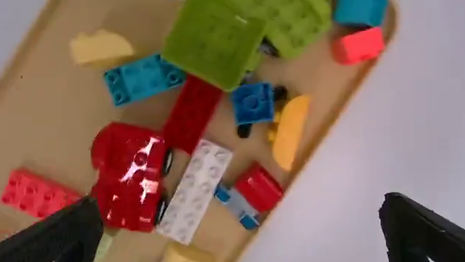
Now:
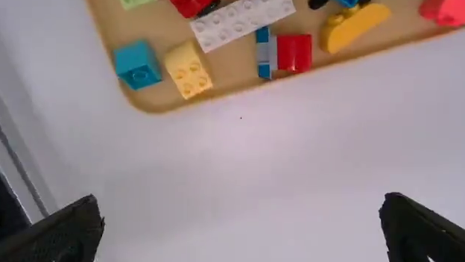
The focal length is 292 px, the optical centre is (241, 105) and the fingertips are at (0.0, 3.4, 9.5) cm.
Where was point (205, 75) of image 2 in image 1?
out of view
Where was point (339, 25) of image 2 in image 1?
[274, 141]
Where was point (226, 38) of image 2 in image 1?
[195, 221]
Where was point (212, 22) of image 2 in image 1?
[173, 217]
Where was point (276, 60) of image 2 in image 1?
[251, 206]
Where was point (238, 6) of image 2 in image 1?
[183, 188]
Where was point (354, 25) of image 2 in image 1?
[288, 129]
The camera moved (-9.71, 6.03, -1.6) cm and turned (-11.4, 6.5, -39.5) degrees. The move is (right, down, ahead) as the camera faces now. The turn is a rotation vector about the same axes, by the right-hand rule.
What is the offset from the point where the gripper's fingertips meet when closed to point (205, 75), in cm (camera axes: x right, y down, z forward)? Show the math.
In image 1: out of view, so can't triangulate
Estimated depth ~ 28.8 cm
Right of the camera = (x - centre x) * depth / focal length = (205 - 241) * 28.8 / 292 = -3.6 cm
Down from the camera = (y - centre y) * depth / focal length = (75 - 105) * 28.8 / 292 = -3.0 cm
Offset = (right, down, depth) - fingertips = (-3.6, -3.0, 28.8) - (0.0, 3.4, 9.5) = (-3.6, -6.4, 19.3) cm
Between the fingers? no
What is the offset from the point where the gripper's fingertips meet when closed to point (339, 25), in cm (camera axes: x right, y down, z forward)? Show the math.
In image 1: (274, 141)
Lens distortion: small
Corrected for the turn = (274, 141) rotated by (11.4, -6.5, 39.5) degrees = (232, 89)
Disparity in x = 232 - 339 = -107 px
Pixels from centre = 232 - 241 = -9 px
Depth = (focal length * move right - pixels from centre * move ahead) / disparity = (292 * (-9.71) - (-9) * (-1.6)) / (-107) = (-2835.32 - 14.4) / (-107) = -2849.72 / (-107) = 26.6 cm
Right of the camera = (x - centre x) * depth / focal length = (339 - 241) * 26.6 / 292 = 8.9 cm
Down from the camera = (y - centre y) * depth / focal length = (25 - 105) * 26.6 / 292 = -7.3 cm
Offset = (right, down, depth) - fingertips = (8.9, -7.3, 26.6) - (0.0, 3.4, 9.5) = (8.9, -10.7, 17.1) cm
Between the fingers? no
